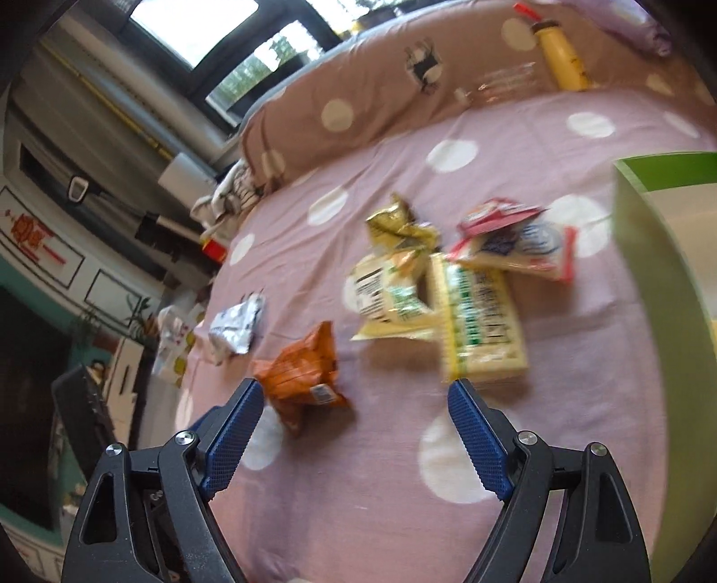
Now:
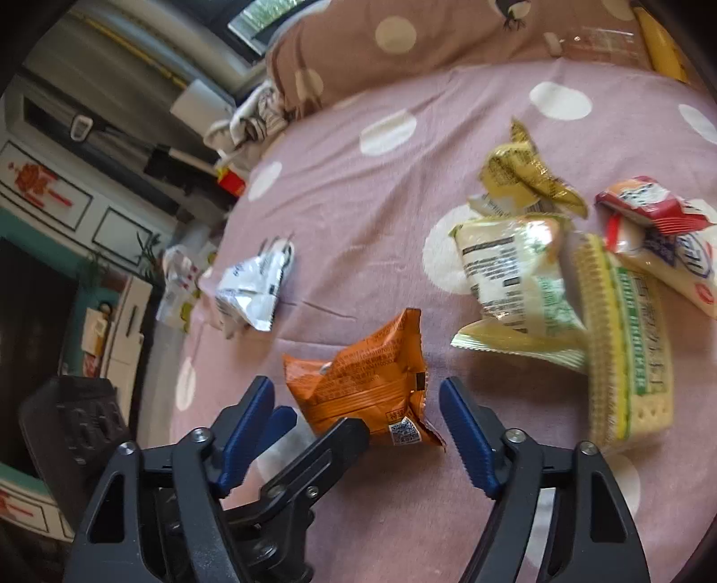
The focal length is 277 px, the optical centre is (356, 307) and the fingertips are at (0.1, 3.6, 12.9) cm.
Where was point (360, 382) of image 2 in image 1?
[294, 364]
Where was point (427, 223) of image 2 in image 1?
[347, 270]
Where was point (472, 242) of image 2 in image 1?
[361, 275]
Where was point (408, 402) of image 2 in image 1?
[326, 377]
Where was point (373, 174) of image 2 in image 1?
[316, 239]
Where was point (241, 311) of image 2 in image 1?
[226, 342]
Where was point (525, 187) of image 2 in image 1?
[391, 234]
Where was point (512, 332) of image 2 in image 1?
[381, 324]
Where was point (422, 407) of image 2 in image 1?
[335, 379]
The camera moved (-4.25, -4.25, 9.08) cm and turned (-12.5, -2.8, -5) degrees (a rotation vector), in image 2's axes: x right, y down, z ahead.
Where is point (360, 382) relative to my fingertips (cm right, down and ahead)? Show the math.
Match in image 1: (294, 364)
Lens distortion: small
Corrected for the turn = (294, 364) rotated by (12.5, 2.8, 5) degrees = (307, 298)
Disparity in y = 298 - 382 = -84 px
Pixels from centre = 298 - 307 = -9 px
Depth = (focal length * move down - pixels from centre * move ahead) / disparity = (277 * (-4.25) - (-9) * 9.08) / (-84) = (-1177.25 - (-81.72)) / (-84) = -1095.53 / (-84) = 13.0 cm
Right of the camera ~ 0.2 cm
Down from the camera ~ 3.7 cm
Offset = (right, down, depth) - fingertips = (0.2, 3.7, 13.0) - (0.1, 3.6, 12.9) = (0.1, 0.1, 0.1) cm
Between the fingers? yes
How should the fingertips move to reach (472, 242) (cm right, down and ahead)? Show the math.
Match in image 1: (361, 275)
Lens distortion: too large to triangulate
Estimated depth ~ 13.5 cm
Right of the camera ~ 6.1 cm
Down from the camera ~ -3.4 cm
Offset = (right, down, depth) - fingertips = (6.1, -3.4, 13.5) - (0.1, 3.6, 12.9) = (6.0, -7.0, 0.6) cm
Between the fingers? no
